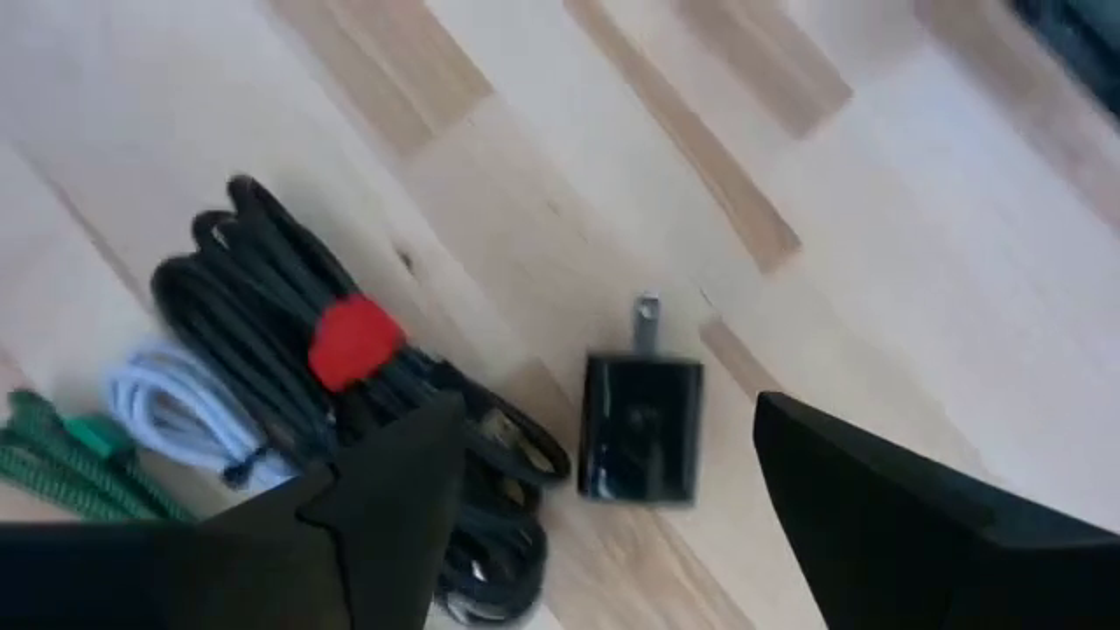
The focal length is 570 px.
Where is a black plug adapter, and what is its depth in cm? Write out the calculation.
Pixel: (643, 426)
Opposite edges: (584, 394), (702, 403)
Apparent size = √((702 - 584)² + (403 - 394)²) = 118 px
Actual size ≈ 3.1 cm
Depth = focal length × actual size / apparent size = 570 × 3.1 / 118 = 15.0 cm
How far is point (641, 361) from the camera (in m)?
0.147
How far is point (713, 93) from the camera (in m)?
0.179
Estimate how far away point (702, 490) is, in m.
0.177
